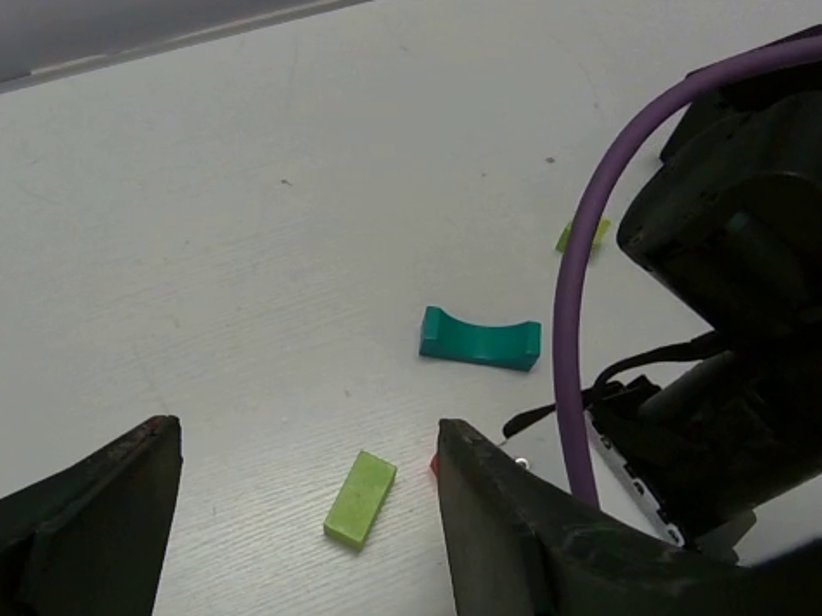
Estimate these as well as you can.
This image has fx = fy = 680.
lateral correction for the lime green block at pixel (355,507) (centimeters)	1.9 to the right
the lime green block at pixel (355,507) offset from the fingertips along pointing direction (centimeters)	9.8
